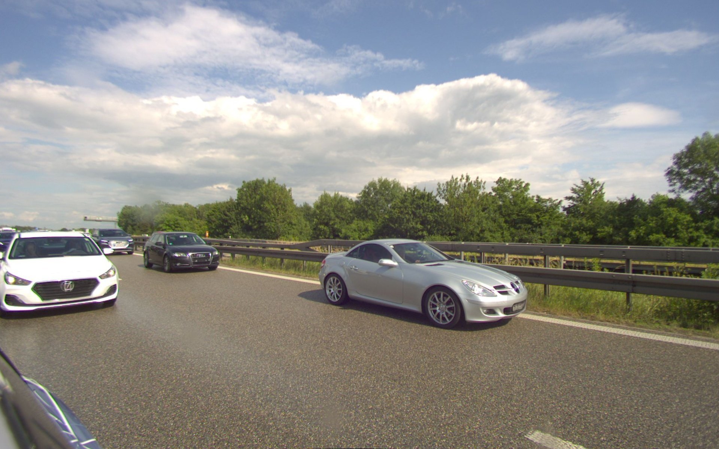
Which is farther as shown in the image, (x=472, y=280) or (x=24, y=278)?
(x=24, y=278)

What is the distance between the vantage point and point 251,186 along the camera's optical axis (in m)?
71.8

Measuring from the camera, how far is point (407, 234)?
3959 cm

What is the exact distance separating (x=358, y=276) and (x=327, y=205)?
147 feet

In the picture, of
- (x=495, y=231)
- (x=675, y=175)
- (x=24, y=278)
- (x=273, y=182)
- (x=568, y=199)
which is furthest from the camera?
(x=273, y=182)

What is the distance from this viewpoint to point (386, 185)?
4952 centimetres

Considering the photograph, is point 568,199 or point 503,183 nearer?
point 568,199

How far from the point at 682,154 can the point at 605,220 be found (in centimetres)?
635

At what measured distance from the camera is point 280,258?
13382 mm

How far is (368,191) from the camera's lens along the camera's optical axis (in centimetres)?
5006

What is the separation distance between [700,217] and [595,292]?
26.1 metres

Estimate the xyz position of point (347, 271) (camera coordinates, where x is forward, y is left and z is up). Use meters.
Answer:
(6.96, 0.12, -0.87)

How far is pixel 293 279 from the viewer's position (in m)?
11.1

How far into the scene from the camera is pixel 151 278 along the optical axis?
11.8 m

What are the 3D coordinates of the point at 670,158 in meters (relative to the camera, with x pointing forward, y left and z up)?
(27.36, -23.22, 4.58)

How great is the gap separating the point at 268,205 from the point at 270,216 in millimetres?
2298

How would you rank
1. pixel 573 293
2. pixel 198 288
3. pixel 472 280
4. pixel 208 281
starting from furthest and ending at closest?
pixel 208 281 → pixel 198 288 → pixel 573 293 → pixel 472 280

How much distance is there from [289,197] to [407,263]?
59.9 meters

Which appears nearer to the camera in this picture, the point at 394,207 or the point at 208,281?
the point at 208,281

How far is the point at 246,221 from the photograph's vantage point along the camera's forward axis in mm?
65708

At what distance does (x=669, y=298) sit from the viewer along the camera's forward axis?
6.91m

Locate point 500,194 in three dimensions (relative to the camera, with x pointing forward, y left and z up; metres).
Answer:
(45.98, -18.05, 3.39)

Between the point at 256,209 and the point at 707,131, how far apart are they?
5835 centimetres
